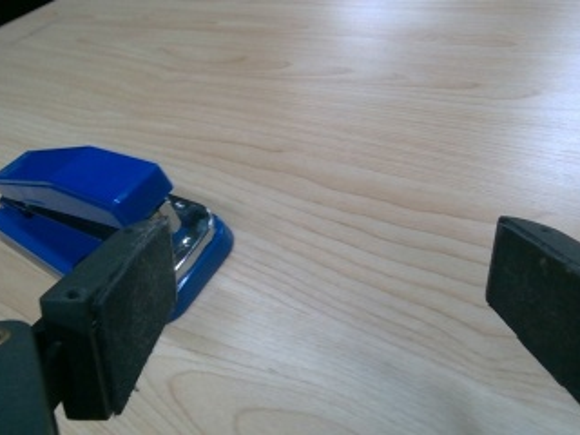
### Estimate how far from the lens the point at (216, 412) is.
13.6 centimetres

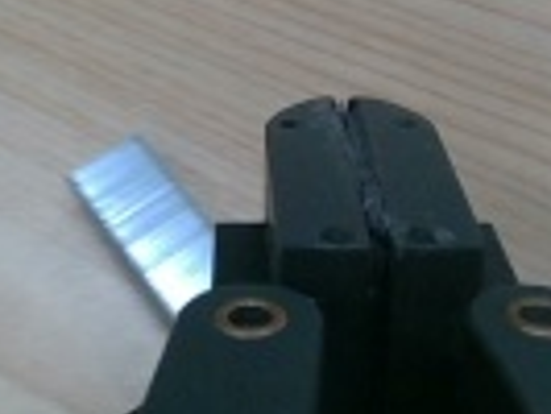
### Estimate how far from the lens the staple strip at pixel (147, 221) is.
13.5 centimetres

